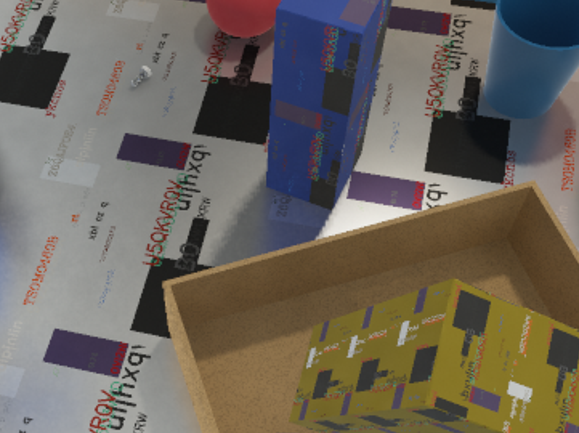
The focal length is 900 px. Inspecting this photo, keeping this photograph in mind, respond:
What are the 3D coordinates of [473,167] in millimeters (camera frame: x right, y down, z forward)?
(161, -41, 834)

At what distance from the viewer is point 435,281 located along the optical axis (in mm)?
761

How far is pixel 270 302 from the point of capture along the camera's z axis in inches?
29.03

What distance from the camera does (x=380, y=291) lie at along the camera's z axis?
2.468ft

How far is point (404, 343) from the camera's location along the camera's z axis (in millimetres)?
456

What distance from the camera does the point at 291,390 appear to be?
69.6 cm

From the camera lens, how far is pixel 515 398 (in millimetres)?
435

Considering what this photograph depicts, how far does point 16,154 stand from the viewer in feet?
2.688

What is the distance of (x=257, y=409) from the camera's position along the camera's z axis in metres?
0.685

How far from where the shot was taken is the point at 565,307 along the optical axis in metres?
0.724
